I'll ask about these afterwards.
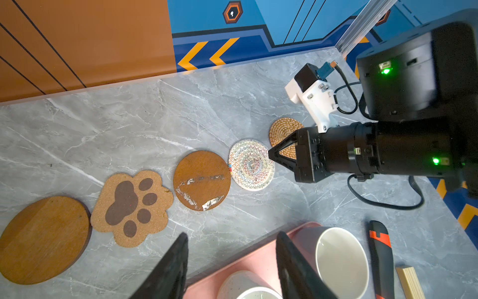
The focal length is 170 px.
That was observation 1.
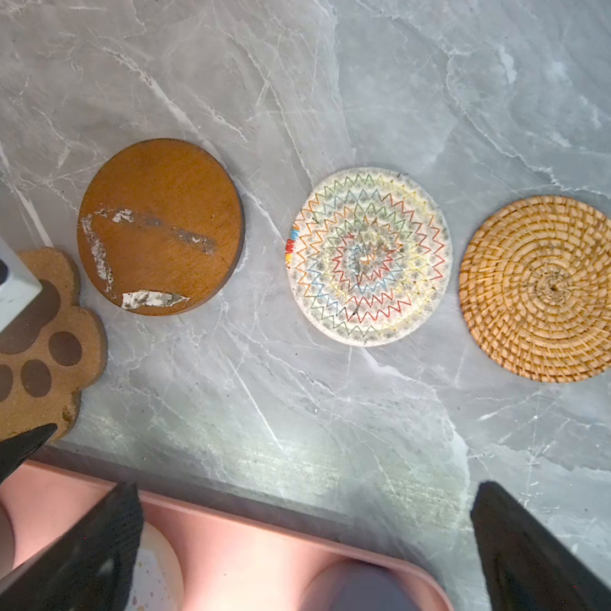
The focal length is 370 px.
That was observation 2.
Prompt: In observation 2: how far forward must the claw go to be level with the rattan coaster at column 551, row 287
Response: 138 millimeters

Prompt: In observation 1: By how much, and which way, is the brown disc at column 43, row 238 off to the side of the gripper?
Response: 279 millimeters to the left

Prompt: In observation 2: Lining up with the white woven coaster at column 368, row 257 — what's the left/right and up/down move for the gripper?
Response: 37 millimeters to the right and 0 millimeters up

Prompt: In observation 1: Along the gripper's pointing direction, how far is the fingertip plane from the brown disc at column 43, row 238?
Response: 107 millimeters

